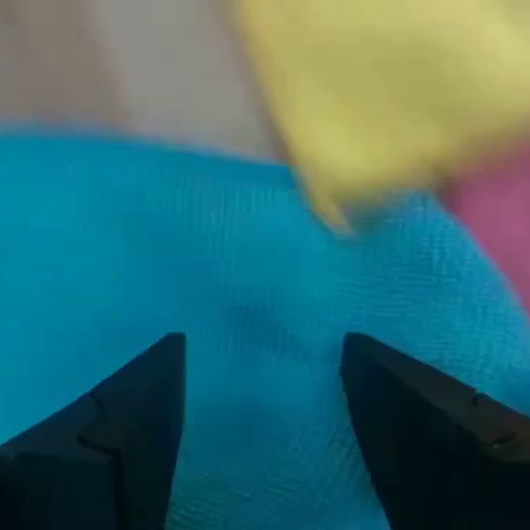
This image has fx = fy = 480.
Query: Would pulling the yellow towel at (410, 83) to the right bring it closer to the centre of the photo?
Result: no
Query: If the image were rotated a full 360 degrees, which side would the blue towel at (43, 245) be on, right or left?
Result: left
